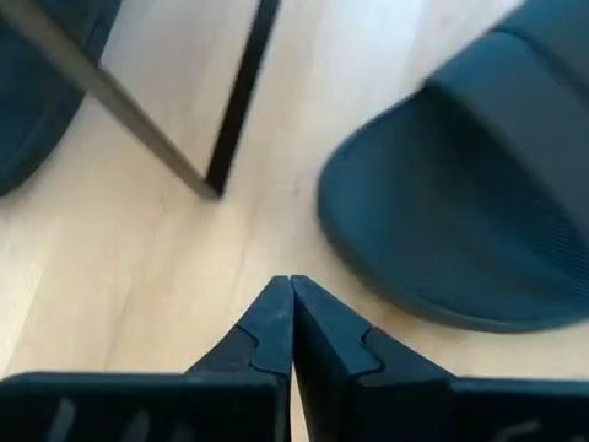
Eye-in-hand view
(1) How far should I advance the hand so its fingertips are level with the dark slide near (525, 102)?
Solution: 0.032 m
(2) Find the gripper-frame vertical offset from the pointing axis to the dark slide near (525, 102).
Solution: up by 0.049 m
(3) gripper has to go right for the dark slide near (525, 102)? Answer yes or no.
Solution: yes
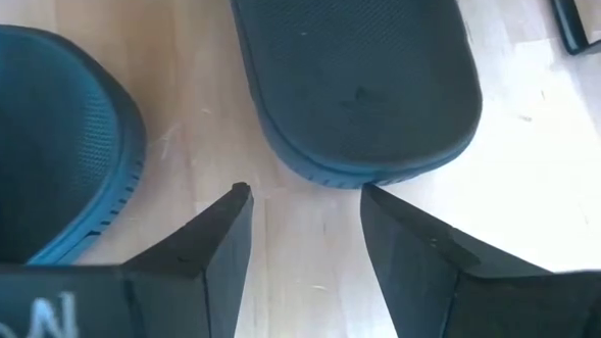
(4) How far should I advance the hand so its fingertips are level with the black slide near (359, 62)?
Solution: 0.028 m
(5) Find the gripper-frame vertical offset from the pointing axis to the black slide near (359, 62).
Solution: up by 0.045 m
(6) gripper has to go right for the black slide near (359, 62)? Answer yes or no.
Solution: yes
